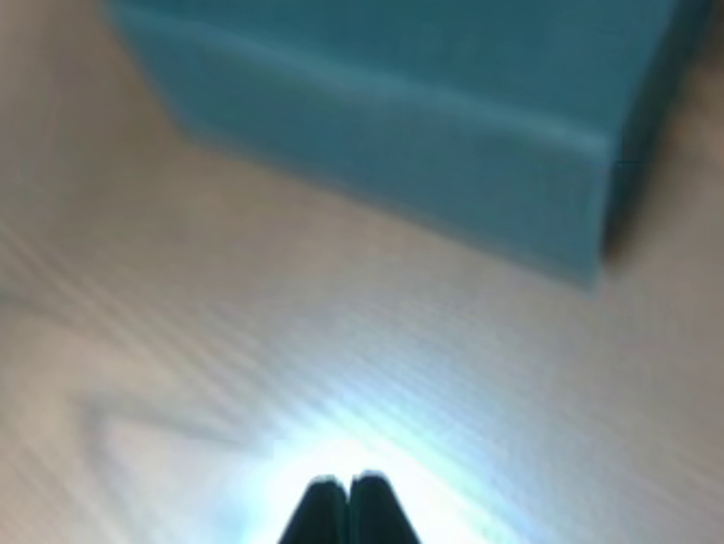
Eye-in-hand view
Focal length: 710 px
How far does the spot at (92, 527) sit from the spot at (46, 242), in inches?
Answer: Straight line: 5.9 in.
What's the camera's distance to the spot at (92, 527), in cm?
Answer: Close to 33.9 cm.
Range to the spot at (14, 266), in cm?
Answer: The spot at (14, 266) sits about 37.9 cm away.
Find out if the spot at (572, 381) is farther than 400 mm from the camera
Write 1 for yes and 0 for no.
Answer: 0
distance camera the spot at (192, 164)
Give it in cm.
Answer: Depth: 34.3 cm.
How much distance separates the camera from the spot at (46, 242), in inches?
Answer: Close to 14.7 in.
